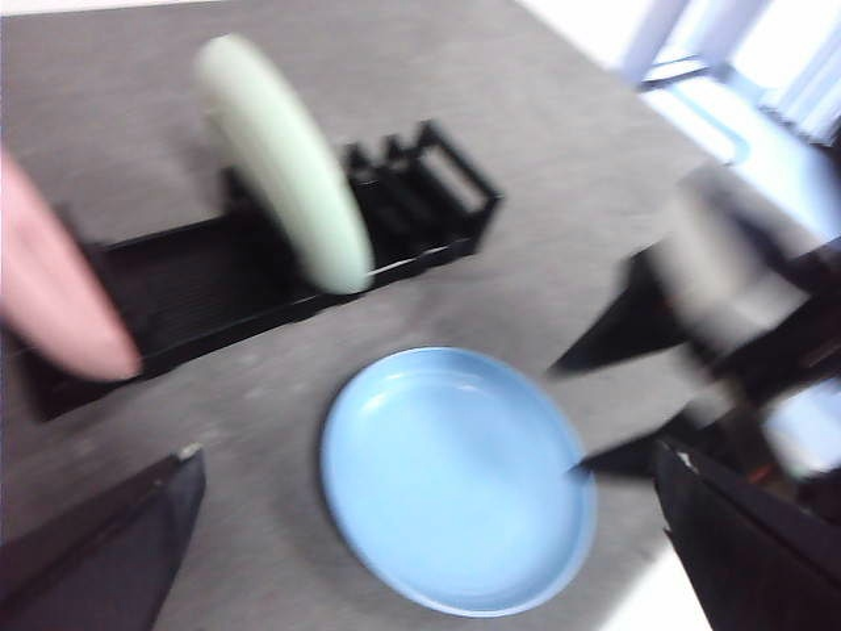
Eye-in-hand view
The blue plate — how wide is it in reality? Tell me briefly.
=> Maybe 0.200m.
